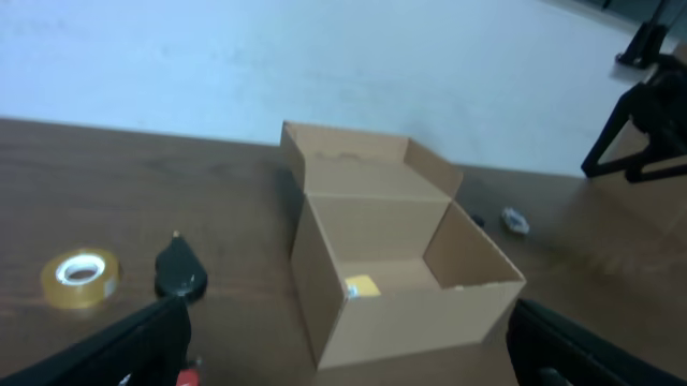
Need to move the gripper away from the tape roll — which way sideways should it go?
Options: right | left
=> right
Should the robot move its gripper left or right to line up with the box at pixel <390, 240>?
Options: left | right
=> right
Would advancing the gripper 300 mm along its pointing direction carry the fingertips beyond the point level with the tape roll?
Options: Yes | No
=> Yes
do the fingertips overshoot the box at pixel <390, 240> when the gripper goes 450 mm forward?
Options: Yes | No
=> Yes
